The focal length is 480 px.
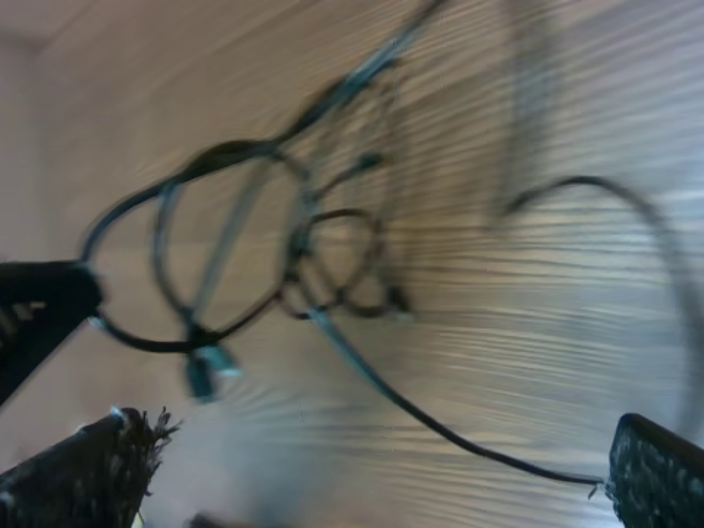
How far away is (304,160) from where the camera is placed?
1.505ft

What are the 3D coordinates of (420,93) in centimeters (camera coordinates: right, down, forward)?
(5.3, -13.2, 36.4)

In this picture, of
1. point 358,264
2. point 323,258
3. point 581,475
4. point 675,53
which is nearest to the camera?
point 675,53

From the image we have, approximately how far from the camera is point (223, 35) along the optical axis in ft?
1.734

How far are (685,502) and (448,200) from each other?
0.299 metres

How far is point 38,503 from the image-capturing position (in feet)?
0.221

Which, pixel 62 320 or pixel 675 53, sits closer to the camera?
pixel 62 320

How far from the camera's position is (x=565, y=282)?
0.991 feet

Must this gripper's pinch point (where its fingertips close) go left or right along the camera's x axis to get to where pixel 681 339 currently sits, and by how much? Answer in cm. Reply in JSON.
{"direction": "right", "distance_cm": 18.3}

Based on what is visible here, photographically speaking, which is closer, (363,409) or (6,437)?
(363,409)

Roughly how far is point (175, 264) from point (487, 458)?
1.523ft

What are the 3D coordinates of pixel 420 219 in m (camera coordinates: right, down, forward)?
(0.055, -0.035, 0.375)

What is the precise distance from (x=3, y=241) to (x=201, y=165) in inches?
21.55

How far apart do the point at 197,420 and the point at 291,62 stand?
1.518 ft

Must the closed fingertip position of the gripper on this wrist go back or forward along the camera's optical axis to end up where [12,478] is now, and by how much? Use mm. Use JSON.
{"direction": "back", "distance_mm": 27}

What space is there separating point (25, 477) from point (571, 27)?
0.334 m

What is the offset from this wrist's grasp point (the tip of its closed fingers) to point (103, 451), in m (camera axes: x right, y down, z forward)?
(-0.048, -0.004, -0.014)

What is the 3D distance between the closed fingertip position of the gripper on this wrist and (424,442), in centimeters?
32.2

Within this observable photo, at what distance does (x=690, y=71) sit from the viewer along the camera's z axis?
245mm

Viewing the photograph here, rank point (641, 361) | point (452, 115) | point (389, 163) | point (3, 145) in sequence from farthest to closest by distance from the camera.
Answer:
1. point (3, 145)
2. point (389, 163)
3. point (452, 115)
4. point (641, 361)

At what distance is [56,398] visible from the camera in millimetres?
961

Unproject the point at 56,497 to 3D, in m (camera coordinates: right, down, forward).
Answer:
(-0.042, 0.033, 0.071)

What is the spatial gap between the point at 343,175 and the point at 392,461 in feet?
0.842

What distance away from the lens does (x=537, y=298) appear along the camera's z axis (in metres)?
0.315

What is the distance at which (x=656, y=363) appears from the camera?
26.9cm

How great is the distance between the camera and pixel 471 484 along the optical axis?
0.365 m
